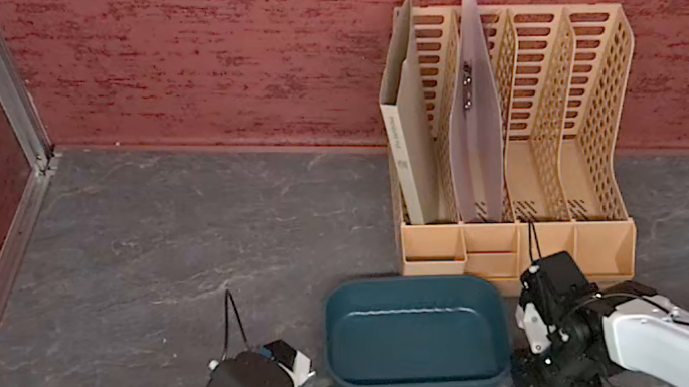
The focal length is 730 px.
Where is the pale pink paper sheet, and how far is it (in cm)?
(476, 169), 120.1 cm
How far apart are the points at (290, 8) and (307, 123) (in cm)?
22.4
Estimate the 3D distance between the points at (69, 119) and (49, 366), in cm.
44.5
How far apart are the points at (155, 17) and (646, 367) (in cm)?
81.1
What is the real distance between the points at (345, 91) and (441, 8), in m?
0.216
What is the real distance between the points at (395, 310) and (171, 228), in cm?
37.7
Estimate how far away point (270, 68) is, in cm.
114.1
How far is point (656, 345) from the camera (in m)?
0.621
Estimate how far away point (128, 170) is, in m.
1.204
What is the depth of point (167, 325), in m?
1.024
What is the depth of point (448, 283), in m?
0.993
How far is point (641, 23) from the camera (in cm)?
107.2
